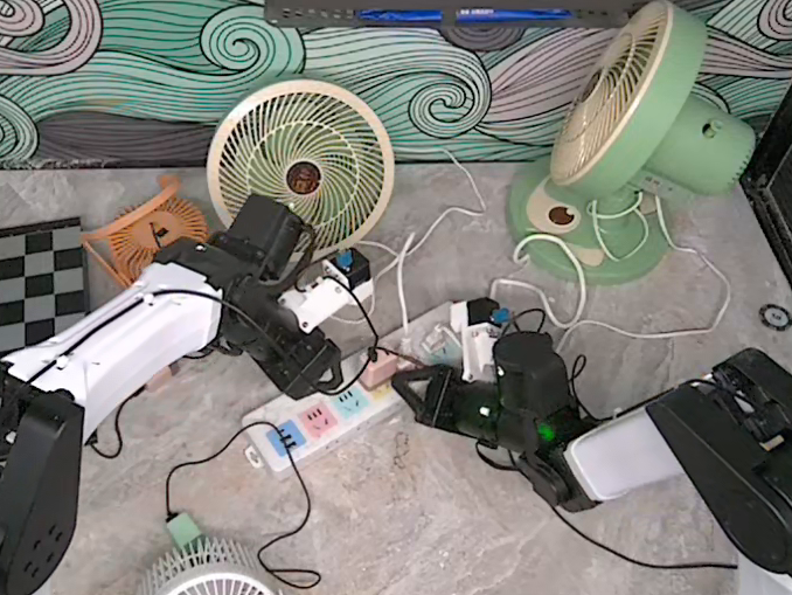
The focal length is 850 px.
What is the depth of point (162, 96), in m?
1.212
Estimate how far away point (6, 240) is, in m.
1.095
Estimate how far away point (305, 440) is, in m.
0.927
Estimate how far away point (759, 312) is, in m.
1.071
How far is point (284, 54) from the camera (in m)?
1.140
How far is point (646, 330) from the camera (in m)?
1.052
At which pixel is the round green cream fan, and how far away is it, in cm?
(324, 153), 103.4 cm
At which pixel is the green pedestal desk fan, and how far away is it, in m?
(643, 124), 0.878 m
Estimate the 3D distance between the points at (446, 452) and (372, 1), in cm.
50.2
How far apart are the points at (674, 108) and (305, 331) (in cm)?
44.1
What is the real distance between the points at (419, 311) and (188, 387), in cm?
29.3
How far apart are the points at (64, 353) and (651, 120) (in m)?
0.630
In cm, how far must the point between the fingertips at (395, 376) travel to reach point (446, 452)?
10.0
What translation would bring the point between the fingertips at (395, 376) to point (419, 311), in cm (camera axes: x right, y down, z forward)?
3.6, -6.8, 7.1
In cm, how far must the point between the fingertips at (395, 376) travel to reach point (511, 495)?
17.6
